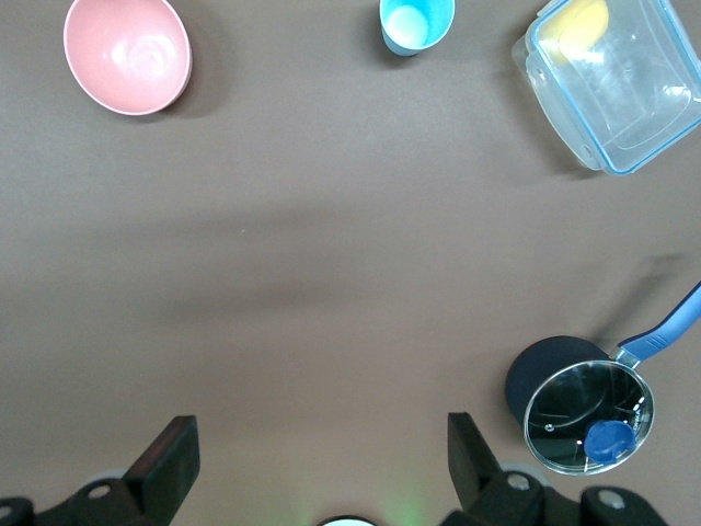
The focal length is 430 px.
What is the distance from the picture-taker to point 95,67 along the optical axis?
1.592 feet

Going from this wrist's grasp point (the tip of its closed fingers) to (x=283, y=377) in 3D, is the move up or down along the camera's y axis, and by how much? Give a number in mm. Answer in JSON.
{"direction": "down", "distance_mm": 105}

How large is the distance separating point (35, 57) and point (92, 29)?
9.5 centimetres

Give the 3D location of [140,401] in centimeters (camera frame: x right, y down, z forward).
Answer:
(-31.5, 20.3, 62.4)

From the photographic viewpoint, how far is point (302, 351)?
23.95 inches

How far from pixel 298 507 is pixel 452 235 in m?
0.496

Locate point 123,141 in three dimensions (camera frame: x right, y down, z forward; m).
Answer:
(-0.292, -0.156, 0.533)

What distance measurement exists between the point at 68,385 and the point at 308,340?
0.360 m

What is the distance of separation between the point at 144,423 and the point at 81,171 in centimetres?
37.2

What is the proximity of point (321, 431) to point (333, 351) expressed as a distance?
0.440ft

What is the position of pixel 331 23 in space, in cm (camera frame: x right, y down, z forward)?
(-2.6, -29.0, 50.6)

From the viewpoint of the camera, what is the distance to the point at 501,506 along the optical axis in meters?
0.094

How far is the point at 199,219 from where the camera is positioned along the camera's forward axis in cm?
55.9

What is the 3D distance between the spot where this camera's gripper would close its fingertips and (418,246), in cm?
43.1

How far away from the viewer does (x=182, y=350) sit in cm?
60.5

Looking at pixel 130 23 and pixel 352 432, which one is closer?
pixel 130 23

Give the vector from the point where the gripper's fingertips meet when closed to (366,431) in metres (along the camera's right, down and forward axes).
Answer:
(0.031, 0.194, 0.480)

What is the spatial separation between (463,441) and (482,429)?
58.1cm

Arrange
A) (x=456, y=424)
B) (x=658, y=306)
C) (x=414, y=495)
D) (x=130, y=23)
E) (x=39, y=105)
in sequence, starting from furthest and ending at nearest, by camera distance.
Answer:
(x=414, y=495), (x=658, y=306), (x=39, y=105), (x=130, y=23), (x=456, y=424)

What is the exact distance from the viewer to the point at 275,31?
1.662 ft

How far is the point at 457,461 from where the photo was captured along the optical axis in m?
0.135

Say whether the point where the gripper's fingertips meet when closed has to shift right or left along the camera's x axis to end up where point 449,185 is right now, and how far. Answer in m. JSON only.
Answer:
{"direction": "right", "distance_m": 0.137}

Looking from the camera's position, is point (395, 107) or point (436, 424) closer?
point (395, 107)

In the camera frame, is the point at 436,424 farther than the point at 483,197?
Yes

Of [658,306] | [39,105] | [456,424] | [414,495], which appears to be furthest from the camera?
[414,495]

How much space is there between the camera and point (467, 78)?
1.719 ft

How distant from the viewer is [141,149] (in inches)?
21.10
